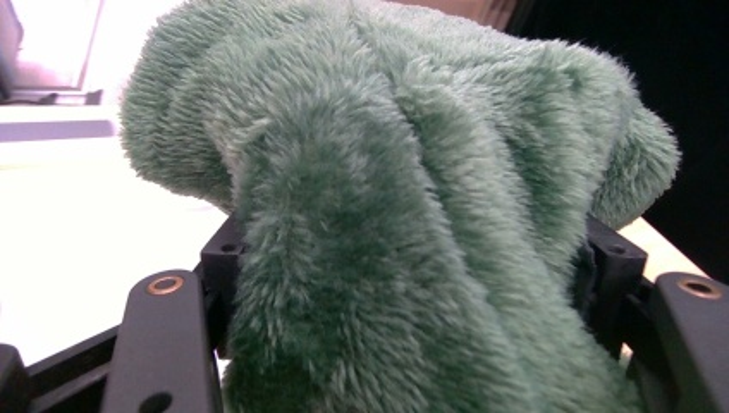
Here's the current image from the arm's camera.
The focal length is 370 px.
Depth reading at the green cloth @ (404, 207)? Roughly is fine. roughly 0.06 m
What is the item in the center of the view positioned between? The two black gripper jaws
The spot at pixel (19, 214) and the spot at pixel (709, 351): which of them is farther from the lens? the spot at pixel (19, 214)
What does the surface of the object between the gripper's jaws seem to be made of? It seems to be made of soft, fluffy synthetic fur or plush fabric.
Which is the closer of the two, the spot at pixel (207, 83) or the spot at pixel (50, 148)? the spot at pixel (207, 83)
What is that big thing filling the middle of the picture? A fuzzy green plush or cloth
